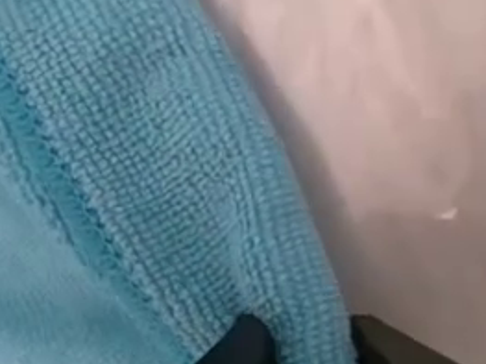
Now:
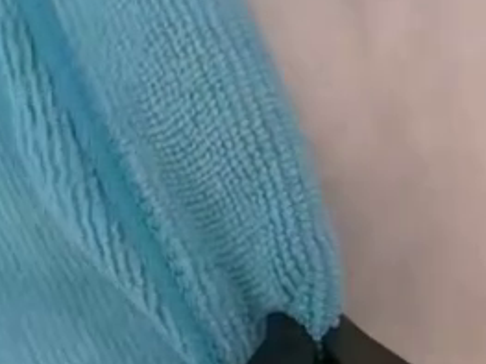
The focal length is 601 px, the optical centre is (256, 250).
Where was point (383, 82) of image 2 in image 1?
out of view
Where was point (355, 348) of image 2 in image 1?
on the gripper
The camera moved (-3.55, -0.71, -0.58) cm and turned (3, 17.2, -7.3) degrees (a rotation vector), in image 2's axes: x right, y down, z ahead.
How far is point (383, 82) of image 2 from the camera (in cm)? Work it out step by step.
Same point in image 1: out of view, so can't triangulate
Depth by eye ≈ 12.5 cm
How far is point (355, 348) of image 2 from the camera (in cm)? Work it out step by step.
Same point in image 1: it moves with the camera, so can't triangulate
Depth by eye ≈ 9.0 cm
